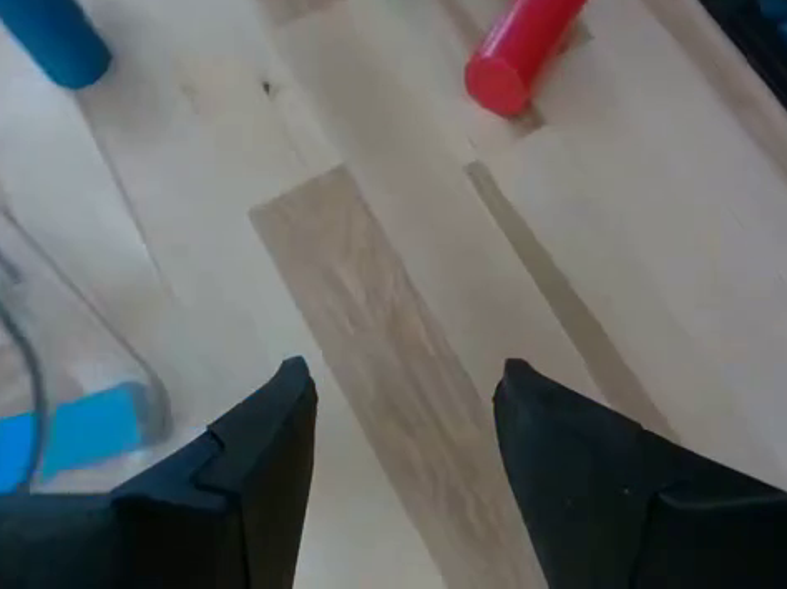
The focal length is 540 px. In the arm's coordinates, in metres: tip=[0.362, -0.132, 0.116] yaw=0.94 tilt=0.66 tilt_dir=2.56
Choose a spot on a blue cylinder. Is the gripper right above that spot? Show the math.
Blue cylinder: pixel (43, 17)
Going straight down, the gripper lands at: (393, 427)
Gap right in the image: about -0.128 m
Gap up in the image: about 0.144 m
Image right, in the arm's axes = (cos(yaw), sin(yaw)) = (cos(0.94), sin(0.94)) = (0.590, 0.808)
Image up, in the arm's axes = (-sin(yaw), cos(yaw)) = (-0.808, 0.590)
Move = gap right * image right + gap up * image up = -0.128 * (0.590, 0.808) + 0.144 * (-0.808, 0.590) = (-0.192, -0.018) m
New position = tip + move = (0.362, -0.132) + (-0.192, -0.018) = (0.170, -0.150) m
Distance to move = sqrt((-0.192)^2 + (-0.018)^2) = 0.193 m
Lined up (within 0.02 m)? 0.193 >= 0.02, so no
